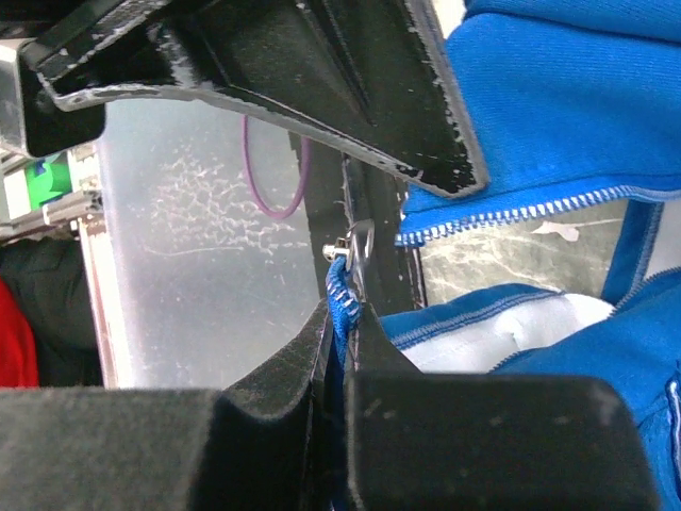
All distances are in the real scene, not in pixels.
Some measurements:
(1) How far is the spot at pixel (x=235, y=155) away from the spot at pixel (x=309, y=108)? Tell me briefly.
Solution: I get 17.2 inches.
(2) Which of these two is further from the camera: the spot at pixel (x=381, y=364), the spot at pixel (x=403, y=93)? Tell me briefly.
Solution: Farther: the spot at pixel (x=403, y=93)
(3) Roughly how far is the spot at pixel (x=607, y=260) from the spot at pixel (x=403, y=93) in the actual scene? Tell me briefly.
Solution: Somewhere around 11.3 inches.
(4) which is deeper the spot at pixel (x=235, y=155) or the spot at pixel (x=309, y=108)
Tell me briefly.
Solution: The spot at pixel (x=235, y=155).
